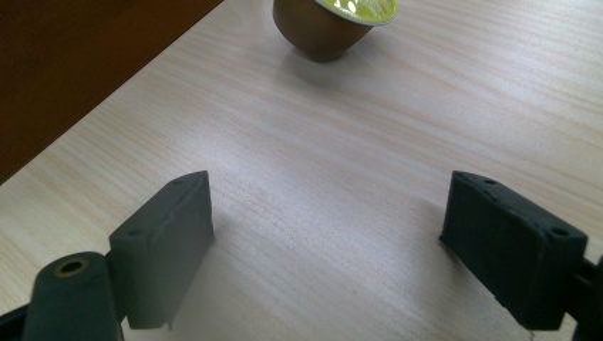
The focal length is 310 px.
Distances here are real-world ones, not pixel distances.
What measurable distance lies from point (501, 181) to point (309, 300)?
0.08m

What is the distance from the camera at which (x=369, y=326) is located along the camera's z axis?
93 mm

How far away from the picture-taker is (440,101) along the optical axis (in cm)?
13.3

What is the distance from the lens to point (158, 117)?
0.13 metres

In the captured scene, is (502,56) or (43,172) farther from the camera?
(502,56)

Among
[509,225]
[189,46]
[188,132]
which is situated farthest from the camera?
[189,46]

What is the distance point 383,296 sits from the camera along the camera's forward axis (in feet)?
0.32

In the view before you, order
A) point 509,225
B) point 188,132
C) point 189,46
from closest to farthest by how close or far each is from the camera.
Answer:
point 509,225 < point 188,132 < point 189,46

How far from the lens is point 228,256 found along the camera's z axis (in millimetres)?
103

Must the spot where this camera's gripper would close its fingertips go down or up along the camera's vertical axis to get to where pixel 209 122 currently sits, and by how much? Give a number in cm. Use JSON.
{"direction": "up", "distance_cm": 2.6}

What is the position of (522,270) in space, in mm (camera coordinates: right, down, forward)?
(46, 21, 64)

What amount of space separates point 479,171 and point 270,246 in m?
0.08

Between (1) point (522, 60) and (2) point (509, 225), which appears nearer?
(2) point (509, 225)

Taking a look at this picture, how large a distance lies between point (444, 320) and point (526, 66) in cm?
12.2

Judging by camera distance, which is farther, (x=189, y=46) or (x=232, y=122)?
(x=189, y=46)

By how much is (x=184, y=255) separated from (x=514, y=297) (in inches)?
2.94

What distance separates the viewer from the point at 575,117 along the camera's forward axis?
0.419 ft

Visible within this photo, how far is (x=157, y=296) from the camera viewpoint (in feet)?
0.20

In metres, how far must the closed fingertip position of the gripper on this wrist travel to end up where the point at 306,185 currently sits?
0.007

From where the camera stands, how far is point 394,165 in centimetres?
11.9

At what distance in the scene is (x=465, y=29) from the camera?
0.15 meters

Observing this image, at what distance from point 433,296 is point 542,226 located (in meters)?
0.05

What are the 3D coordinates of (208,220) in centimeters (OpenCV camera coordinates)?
(-2.7, 1.5, 9.1)

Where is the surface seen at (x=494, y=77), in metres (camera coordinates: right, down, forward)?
(0.087, -0.042, 0.139)

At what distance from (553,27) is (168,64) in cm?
19.1

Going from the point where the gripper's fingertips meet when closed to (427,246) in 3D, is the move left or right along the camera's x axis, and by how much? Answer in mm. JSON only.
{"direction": "right", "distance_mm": 34}

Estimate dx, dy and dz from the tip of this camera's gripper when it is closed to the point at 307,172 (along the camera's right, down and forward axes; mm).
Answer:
(-6, -6, 5)
